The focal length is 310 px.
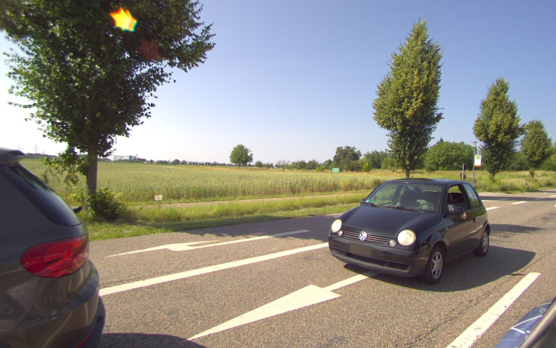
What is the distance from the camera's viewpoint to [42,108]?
779 centimetres

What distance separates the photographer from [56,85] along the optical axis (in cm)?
802

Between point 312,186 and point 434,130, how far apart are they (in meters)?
8.88

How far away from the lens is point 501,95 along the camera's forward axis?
1318 inches

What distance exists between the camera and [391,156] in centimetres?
2174

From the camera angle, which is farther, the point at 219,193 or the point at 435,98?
the point at 435,98

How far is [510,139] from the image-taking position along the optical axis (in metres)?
32.4

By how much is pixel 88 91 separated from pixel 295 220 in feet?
21.7

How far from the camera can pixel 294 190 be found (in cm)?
2167

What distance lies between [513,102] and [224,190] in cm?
3268

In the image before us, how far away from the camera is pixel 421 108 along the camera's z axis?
1977cm

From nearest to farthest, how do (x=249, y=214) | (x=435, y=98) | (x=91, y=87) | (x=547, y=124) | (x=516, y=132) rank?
(x=91, y=87), (x=249, y=214), (x=435, y=98), (x=516, y=132), (x=547, y=124)

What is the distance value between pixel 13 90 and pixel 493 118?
3830 centimetres

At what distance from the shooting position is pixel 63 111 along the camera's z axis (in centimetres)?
783

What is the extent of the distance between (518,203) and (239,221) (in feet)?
51.8

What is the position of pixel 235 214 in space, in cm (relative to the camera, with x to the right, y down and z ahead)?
(-160, 146, 1178)

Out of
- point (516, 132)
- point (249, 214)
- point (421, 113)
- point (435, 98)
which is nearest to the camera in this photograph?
point (249, 214)

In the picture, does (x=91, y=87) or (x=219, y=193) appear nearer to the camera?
(x=91, y=87)

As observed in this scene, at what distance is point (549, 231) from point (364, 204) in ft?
22.4

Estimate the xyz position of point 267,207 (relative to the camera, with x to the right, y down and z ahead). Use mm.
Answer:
(-439, 1340, 13144)

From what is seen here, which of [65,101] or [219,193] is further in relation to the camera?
[219,193]

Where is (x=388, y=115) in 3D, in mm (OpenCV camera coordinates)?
(7211, -3704, 20683)

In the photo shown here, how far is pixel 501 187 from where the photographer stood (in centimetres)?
3318
